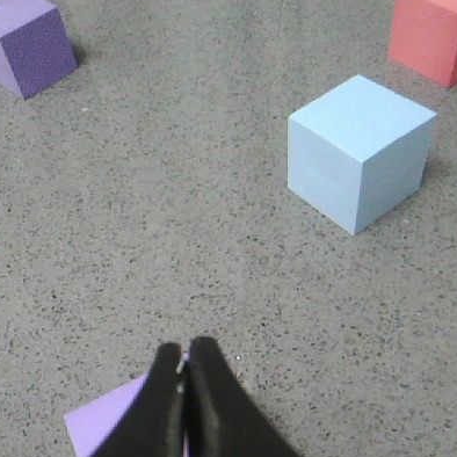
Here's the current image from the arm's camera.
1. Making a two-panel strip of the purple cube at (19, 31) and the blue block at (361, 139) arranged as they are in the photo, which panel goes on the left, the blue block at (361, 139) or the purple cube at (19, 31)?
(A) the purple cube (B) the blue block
A
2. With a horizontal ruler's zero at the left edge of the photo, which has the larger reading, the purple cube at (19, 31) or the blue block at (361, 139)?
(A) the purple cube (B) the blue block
B
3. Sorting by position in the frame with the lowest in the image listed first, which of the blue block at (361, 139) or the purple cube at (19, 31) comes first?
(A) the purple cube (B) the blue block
B
